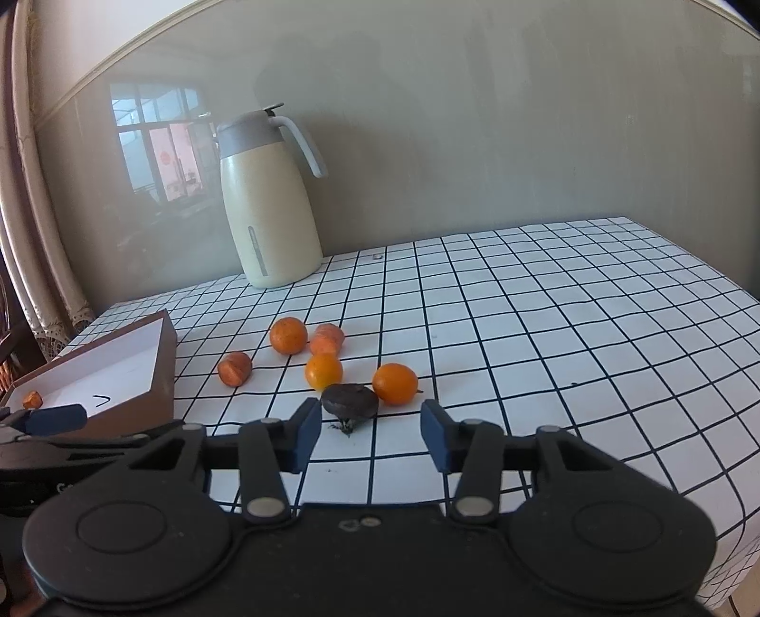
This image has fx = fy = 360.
### In comparison with the cream thermos jug, is the orange fruit at (394, 382) positioned left or right in the photo?
Right

### When the orange fruit at (394, 382) is moved over to the cream thermos jug, does it end up farther from the camera or closer to it?
Farther

### Is the orange fruit at (394, 382) narrow enough for the fingers, given they open to 4.6 centimeters?
Yep

### which way does the cream thermos jug move in the image to get to the orange fruit at (394, 382), up or down?
Down

